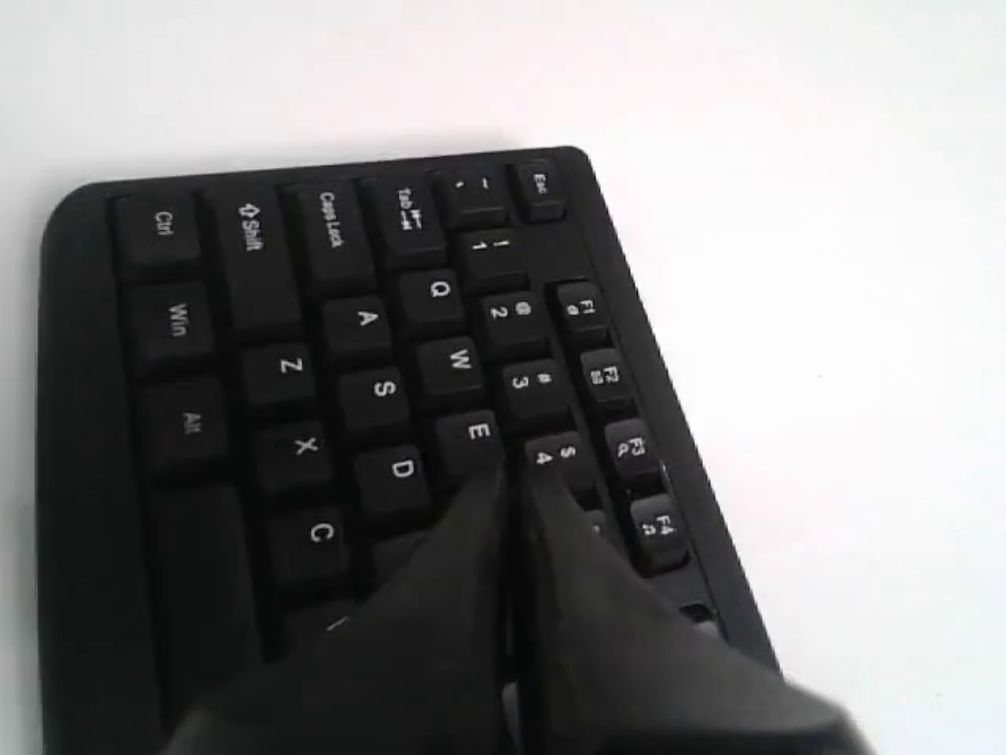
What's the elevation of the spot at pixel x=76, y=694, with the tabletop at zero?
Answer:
1.5 centimeters
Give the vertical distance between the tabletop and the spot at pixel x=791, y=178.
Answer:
0.0 centimeters
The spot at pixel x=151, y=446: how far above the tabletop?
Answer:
2.0 centimeters
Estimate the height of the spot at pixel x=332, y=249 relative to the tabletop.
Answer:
2.1 centimeters
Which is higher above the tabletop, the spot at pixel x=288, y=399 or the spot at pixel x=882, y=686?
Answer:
the spot at pixel x=288, y=399
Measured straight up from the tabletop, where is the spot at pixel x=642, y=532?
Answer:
2.4 centimeters
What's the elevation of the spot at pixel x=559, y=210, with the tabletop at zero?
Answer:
2.1 centimeters
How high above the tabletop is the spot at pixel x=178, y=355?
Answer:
2.0 centimeters
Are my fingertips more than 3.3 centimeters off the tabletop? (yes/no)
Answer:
yes
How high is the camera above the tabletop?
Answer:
18.7 centimeters
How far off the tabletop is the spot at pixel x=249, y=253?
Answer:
2.0 centimeters
